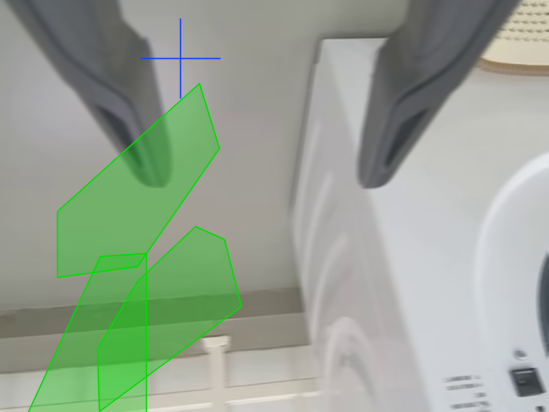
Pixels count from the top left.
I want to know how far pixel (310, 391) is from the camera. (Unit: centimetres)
123.8
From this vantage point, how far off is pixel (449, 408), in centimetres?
34.4
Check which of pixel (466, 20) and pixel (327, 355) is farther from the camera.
pixel (327, 355)
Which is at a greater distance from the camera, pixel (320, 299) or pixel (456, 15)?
pixel (320, 299)
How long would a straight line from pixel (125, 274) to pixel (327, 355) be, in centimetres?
59.1
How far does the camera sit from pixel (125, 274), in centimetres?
108.5
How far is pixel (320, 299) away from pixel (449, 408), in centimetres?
36.5
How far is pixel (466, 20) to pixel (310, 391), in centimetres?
128.1
